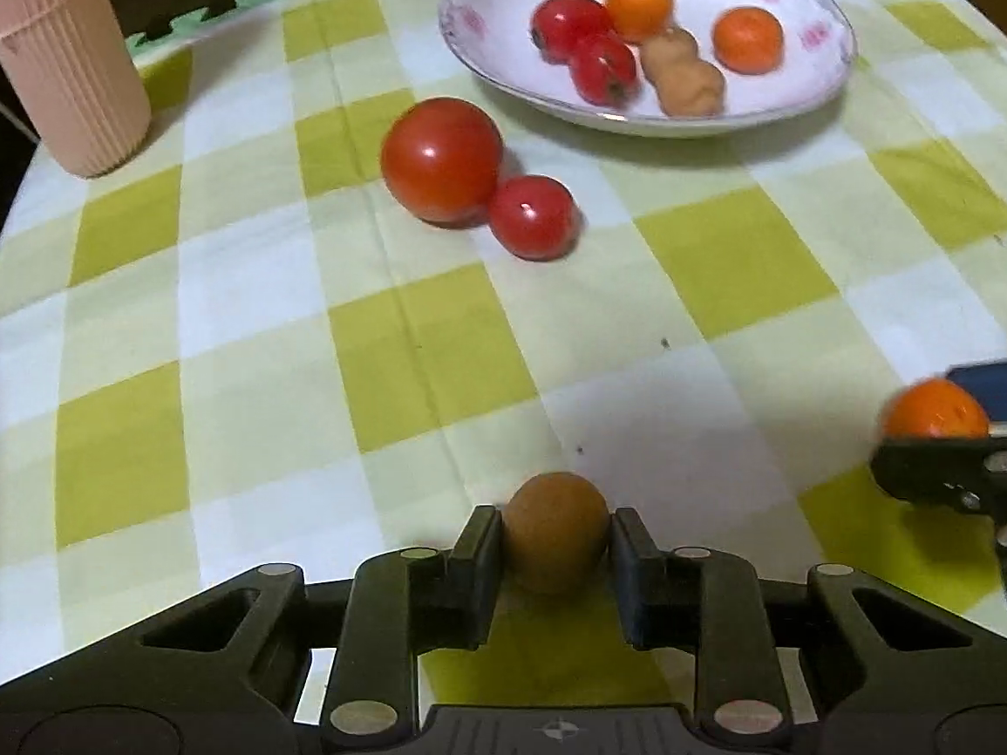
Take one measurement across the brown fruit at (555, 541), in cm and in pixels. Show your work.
Real size ≈ 2.9 cm
Opposite edges: (555, 472), (555, 595)
Size in pixels = 595 − 472 = 123 px
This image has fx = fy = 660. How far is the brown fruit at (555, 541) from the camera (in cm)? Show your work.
Distance = focal length × real size ÷ size in pixels = 660 × 2.9 ÷ 123 = 15.6 cm
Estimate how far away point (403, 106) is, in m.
0.265
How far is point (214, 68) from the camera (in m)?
0.289
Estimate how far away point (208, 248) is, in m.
0.224
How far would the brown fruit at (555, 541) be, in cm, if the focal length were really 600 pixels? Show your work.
Distance = focal length × real size ÷ size in pixels = 600 × 2.9 ÷ 123 = 14.1 cm
